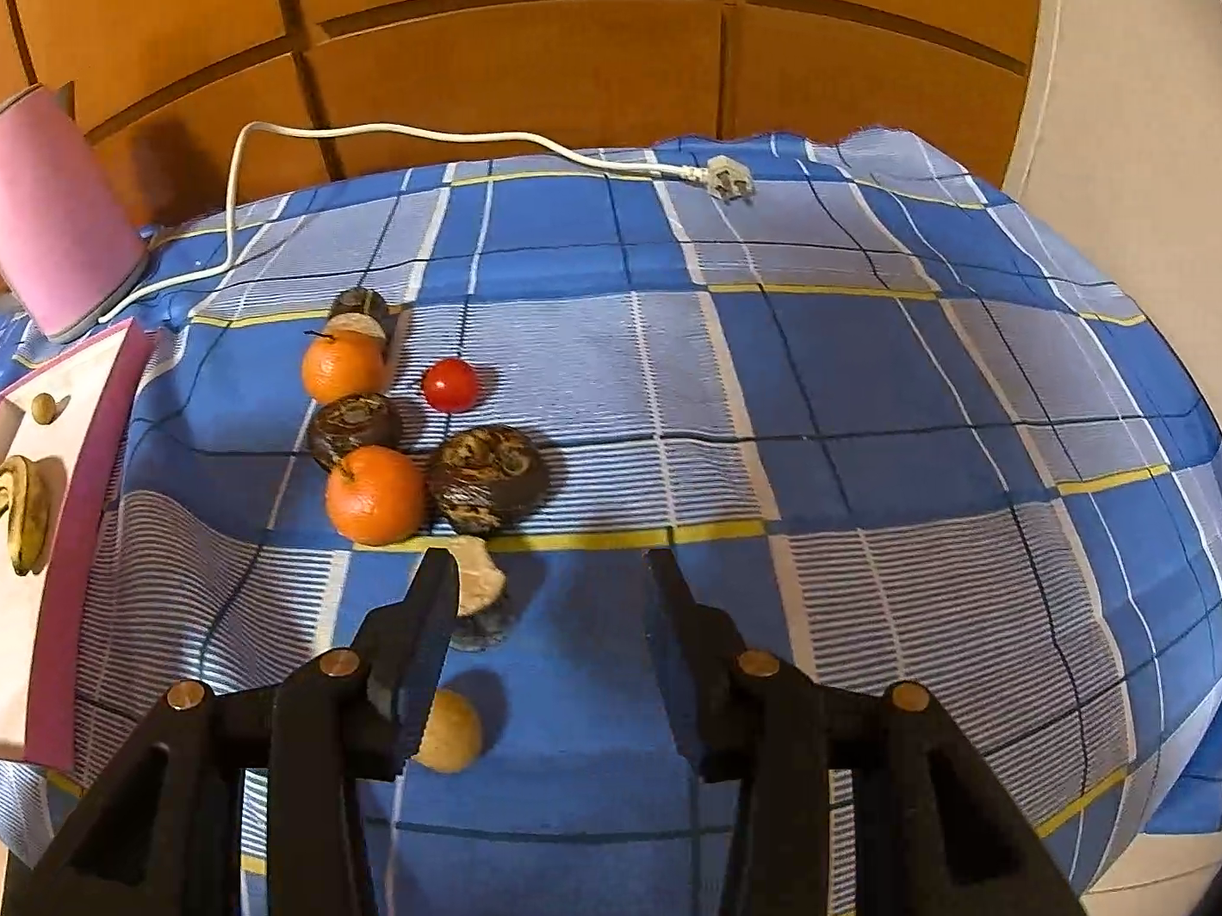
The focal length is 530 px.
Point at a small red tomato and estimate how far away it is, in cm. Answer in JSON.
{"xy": [450, 386], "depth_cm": 23.5}
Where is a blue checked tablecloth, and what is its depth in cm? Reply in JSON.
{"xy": [817, 370], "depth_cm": 24.5}
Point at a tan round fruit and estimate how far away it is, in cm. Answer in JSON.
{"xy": [449, 732], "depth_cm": 13.4}
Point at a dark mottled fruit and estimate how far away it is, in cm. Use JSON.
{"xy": [486, 477], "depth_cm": 19.3}
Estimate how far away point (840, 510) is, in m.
0.192
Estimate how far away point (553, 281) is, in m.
0.307
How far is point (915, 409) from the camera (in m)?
0.222
